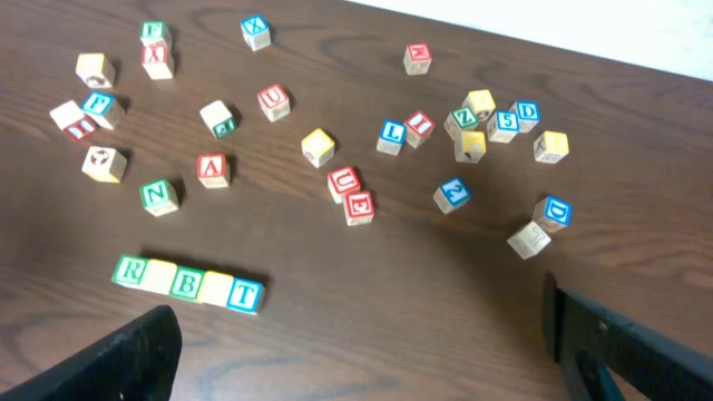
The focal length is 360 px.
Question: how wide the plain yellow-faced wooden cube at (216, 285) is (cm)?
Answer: 3.1 cm

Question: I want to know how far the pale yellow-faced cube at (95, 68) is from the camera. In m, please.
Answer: 0.462 m

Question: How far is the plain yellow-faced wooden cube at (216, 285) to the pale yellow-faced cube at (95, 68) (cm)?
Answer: 33.3 cm

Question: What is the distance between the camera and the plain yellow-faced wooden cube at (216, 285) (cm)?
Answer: 37.3 cm

